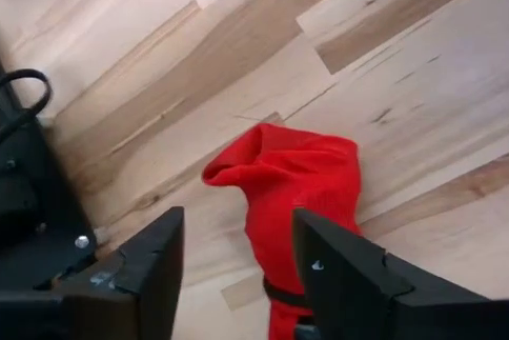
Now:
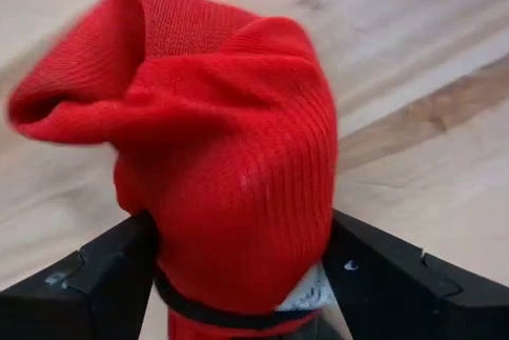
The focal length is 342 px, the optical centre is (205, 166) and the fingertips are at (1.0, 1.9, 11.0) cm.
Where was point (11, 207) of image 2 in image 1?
[196, 241]
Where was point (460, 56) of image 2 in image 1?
[485, 149]
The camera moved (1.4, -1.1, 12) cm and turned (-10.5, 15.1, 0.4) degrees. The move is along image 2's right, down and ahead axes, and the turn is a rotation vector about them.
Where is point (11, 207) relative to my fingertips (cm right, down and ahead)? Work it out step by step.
Same point in image 1: (196, 241)
Lens distortion: small
Corrected for the turn = (196, 241) rotated by (10.5, -15.1, -0.4) degrees = (104, 179)
Parallax in x = 104 - 11 = 93 px
Pixels from centre = 104 - 205 = -101 px
Depth = (focal length * move right - pixels from centre * move ahead) / parallax = (342 * 1.4 - (-101) * 12) / 93 = (478.8 - (-1212)) / 93 = 1690.8 / 93 = 18.2 cm
Right of the camera ≈ -10.5 cm
Down from the camera ≈ 2.2 cm
From the fingertips = (right, down, depth) - fingertips = (-10.5, 2.2, 18.2) - (1.0, 1.9, 11.0) = (-11.5, 0.3, 7.2) cm
Would closing now pinch that exact spot? no
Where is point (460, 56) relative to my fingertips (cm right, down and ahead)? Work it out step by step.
Same point in image 1: (485, 149)
Lens distortion: small
Corrected for the turn = (485, 149) rotated by (10.5, -15.1, -0.4) degrees = (363, 91)
Parallax in x = 363 - 460 = -97 px
Pixels from centre = 363 - 205 = 158 px
Depth = (focal length * move right - pixels from centre * move ahead) / parallax = (342 * 1.4 - 158 * 12) / (-97) = (478.8 - 1896) / (-97) = -1417.2 / (-97) = 14.6 cm
Right of the camera ≈ 11.0 cm
Down from the camera ≈ -4.8 cm
From the fingertips = (right, down, depth) - fingertips = (11.0, -4.8, 14.6) - (1.0, 1.9, 11.0) = (10.0, -6.7, 3.6) cm
Would closing now pinch that exact spot? no
